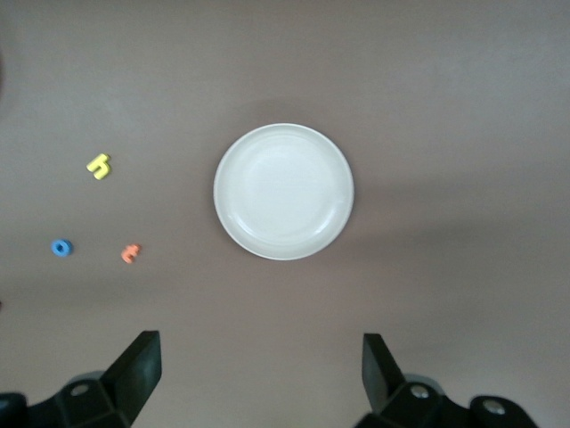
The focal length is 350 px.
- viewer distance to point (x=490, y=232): 53.9 centimeters
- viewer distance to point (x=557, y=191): 52.8 centimeters
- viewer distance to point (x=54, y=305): 54.5 centimeters
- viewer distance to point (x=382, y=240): 53.8 centimeters
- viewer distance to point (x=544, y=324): 57.4 centimeters
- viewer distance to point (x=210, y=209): 52.0 centimeters
